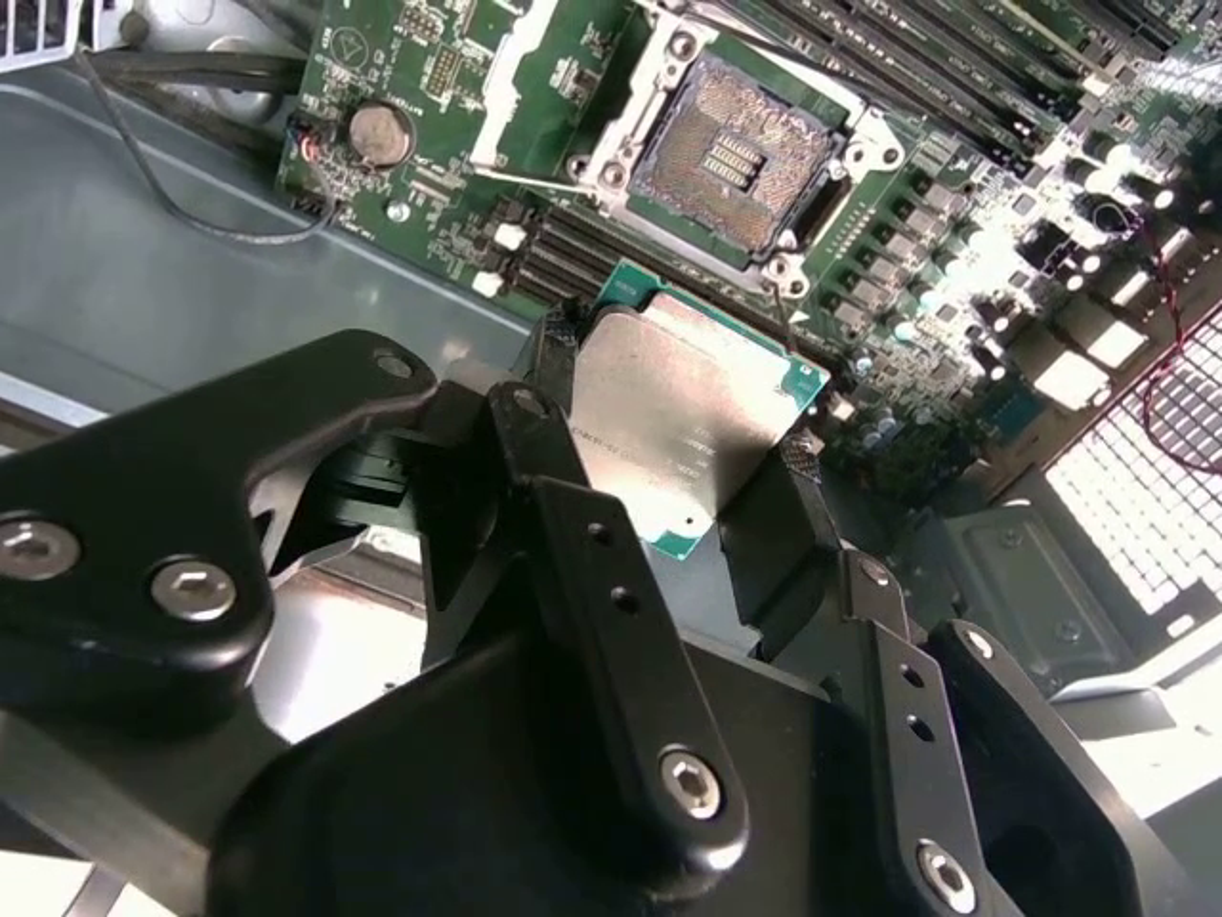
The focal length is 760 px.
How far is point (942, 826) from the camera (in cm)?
7.3
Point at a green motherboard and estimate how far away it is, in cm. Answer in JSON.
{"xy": [905, 186], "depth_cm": 26.9}
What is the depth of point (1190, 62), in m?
0.24
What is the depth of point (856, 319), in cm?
29.2
